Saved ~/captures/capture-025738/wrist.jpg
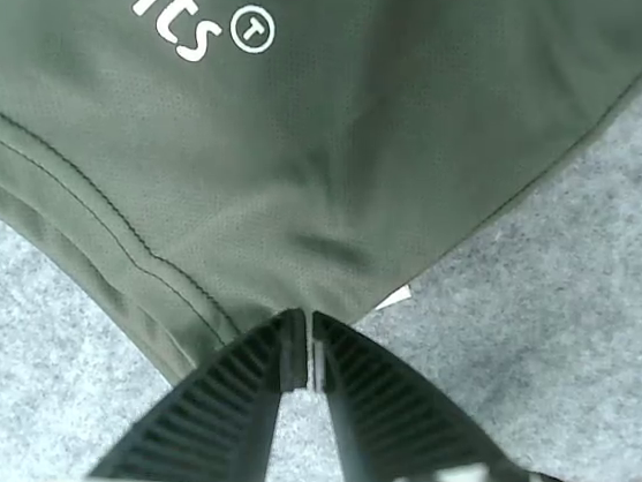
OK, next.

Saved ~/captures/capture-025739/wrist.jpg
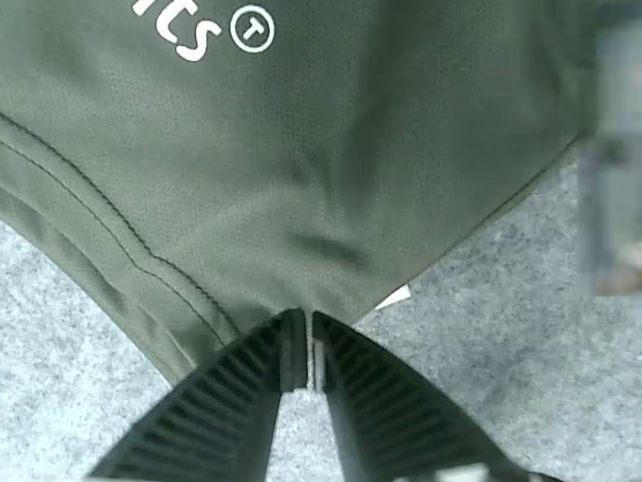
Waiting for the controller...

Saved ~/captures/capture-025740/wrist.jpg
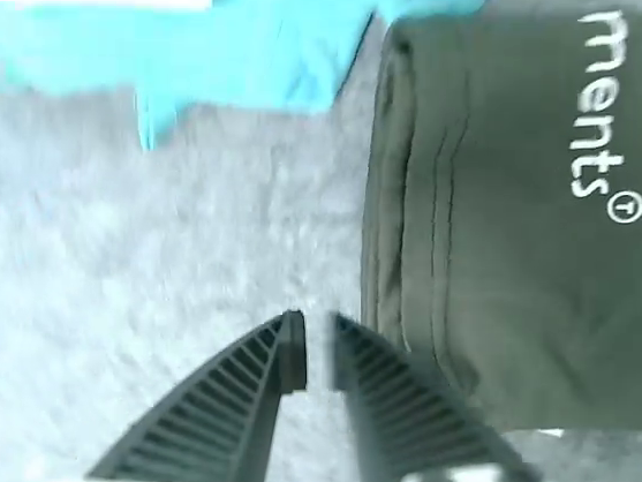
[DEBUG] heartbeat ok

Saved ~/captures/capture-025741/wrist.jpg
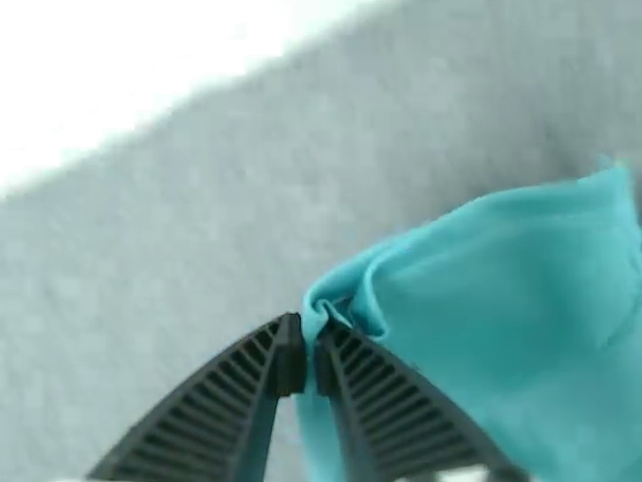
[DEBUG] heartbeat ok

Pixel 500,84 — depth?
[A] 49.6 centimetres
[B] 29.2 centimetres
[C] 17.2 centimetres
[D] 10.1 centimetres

B

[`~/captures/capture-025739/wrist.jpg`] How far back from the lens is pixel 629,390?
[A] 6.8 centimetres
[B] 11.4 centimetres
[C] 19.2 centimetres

C

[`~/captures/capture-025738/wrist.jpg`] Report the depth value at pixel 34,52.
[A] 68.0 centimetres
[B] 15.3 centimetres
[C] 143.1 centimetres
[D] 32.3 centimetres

B

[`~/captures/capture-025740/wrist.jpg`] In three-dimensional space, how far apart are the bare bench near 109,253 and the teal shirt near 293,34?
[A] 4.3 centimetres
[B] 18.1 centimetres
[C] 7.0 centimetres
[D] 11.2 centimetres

D

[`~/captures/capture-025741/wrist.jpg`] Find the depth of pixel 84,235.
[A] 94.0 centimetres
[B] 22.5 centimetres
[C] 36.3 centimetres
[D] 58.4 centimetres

C

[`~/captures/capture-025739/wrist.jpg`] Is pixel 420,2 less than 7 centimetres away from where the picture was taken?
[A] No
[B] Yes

A

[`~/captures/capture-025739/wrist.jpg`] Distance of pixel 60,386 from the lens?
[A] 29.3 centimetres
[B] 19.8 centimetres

B

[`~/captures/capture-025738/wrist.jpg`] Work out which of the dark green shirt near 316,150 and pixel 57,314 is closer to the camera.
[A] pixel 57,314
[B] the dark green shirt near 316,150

B

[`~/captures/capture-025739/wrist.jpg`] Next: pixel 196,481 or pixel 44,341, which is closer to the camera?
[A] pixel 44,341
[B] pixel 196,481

B

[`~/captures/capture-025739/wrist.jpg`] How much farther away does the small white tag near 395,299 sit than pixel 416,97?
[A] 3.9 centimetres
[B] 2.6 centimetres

B

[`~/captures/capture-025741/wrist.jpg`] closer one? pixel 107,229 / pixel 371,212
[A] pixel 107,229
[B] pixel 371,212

B

